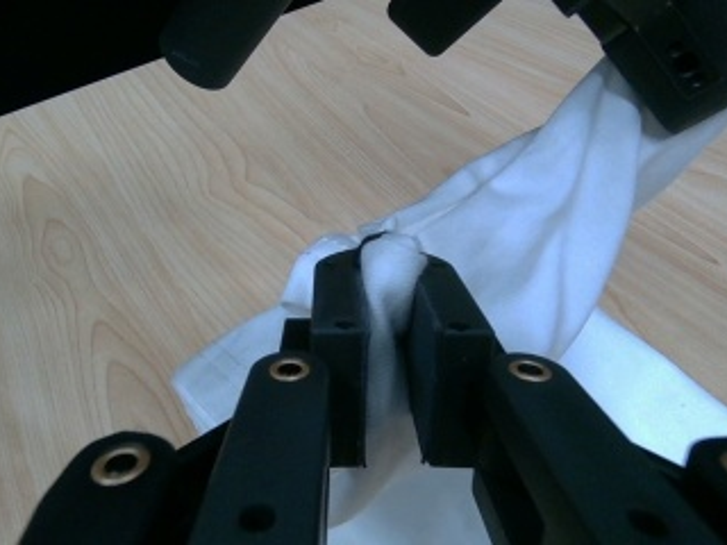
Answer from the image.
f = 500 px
[request] How far away from the viewer does the spot at (407, 375) sit? Report lengths in cm. Format: JSON
[reply] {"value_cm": 9.5}
[request] Is the spot at (278, 241) less than 60 centimeters away from where the picture was taken? Format: JSON
[reply] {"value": true}
[request] Please tell me the depth of the spot at (121, 264) as seen from the camera. Report lengths in cm. Format: JSON
[reply] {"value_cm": 27.5}
[request] From the camera, how far is the spot at (353, 144)? Report lengths in cm. Format: JSON
[reply] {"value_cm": 33.9}
